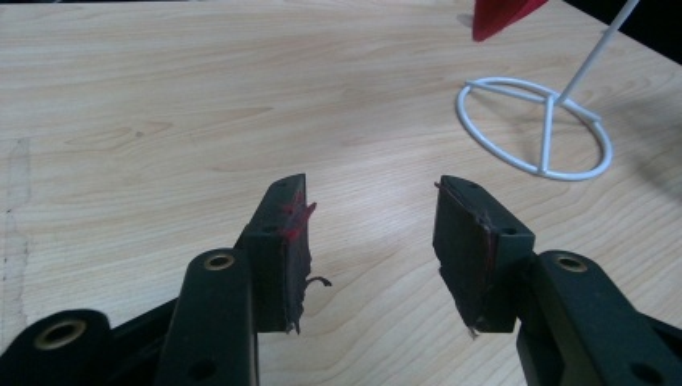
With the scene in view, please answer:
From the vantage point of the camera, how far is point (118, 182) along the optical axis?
7.90 inches

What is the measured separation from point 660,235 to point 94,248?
358mm

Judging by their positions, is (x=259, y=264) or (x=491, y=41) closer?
(x=259, y=264)

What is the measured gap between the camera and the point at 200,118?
248 mm

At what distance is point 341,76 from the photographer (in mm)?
314

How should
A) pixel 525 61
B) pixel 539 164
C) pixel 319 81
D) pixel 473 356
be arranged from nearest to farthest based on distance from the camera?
pixel 473 356 < pixel 539 164 < pixel 319 81 < pixel 525 61

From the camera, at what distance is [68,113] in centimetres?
23.0

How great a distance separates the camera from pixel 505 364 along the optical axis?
16.9 cm

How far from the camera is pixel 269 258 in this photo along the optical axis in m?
0.074

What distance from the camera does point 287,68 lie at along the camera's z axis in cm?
30.8

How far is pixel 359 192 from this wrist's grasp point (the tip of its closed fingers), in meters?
0.114

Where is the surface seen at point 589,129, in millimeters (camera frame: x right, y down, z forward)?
(232, -60, 324)

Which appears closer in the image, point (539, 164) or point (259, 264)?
point (259, 264)

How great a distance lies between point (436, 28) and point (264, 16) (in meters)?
0.203

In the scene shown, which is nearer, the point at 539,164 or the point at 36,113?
the point at 36,113

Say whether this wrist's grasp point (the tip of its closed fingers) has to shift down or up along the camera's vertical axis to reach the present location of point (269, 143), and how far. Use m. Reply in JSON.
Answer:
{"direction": "up", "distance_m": 0.036}

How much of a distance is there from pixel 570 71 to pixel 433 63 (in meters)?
0.177

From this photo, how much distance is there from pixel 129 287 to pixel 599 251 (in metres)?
0.275

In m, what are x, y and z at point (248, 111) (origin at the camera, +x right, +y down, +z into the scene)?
(-0.069, -0.061, 0.261)

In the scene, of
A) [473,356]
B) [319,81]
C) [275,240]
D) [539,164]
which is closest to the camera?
[275,240]

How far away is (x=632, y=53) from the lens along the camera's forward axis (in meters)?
0.472

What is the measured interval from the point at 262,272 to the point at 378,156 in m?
0.187

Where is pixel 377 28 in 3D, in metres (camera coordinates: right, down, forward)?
(0.041, -0.186, 0.392)

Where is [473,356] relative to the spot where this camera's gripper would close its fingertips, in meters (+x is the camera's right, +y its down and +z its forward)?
(0.055, 0.077, 0.057)

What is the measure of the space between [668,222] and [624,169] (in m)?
0.055

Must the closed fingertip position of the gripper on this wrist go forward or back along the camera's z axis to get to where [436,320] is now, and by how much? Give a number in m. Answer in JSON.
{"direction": "forward", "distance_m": 0.066}

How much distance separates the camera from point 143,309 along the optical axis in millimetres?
158
